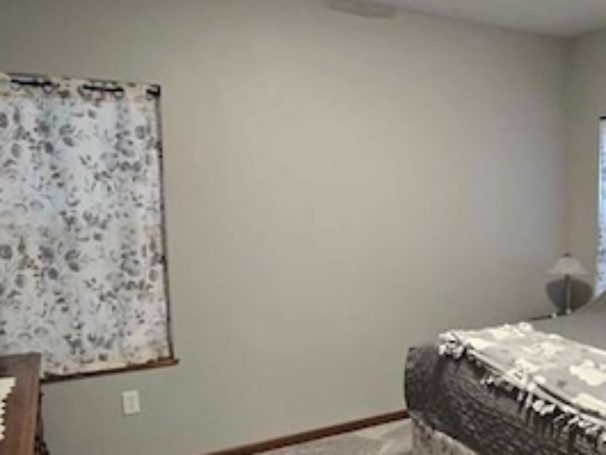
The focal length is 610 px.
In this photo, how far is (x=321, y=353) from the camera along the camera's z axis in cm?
339

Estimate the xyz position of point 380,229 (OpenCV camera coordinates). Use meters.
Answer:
(0.48, 0.02, 3.52)

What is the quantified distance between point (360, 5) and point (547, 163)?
168cm

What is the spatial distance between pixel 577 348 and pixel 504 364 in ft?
1.42

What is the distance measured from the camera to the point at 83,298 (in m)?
2.98

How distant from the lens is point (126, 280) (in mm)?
3040

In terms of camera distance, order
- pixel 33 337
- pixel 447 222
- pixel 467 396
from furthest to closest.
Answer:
pixel 447 222
pixel 33 337
pixel 467 396

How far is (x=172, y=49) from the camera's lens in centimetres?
310

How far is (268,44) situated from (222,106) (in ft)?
1.35

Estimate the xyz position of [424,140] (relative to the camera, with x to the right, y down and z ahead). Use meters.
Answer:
(0.76, -0.52, 3.63)

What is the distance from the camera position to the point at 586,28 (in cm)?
382

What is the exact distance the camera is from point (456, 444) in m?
2.32

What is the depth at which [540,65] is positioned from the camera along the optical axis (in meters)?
3.98

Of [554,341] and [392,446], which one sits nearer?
[554,341]

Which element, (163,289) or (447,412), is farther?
(163,289)

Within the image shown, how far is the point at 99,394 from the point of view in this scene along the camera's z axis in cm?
298

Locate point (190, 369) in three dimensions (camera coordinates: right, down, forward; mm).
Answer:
(-517, 711, 3126)

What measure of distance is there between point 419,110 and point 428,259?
90 centimetres

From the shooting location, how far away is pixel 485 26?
12.5ft

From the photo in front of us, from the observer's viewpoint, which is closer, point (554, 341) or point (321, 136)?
point (554, 341)

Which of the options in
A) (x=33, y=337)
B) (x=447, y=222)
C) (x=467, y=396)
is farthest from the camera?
(x=447, y=222)

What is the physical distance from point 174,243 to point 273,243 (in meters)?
0.49

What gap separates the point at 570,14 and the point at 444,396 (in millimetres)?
2543
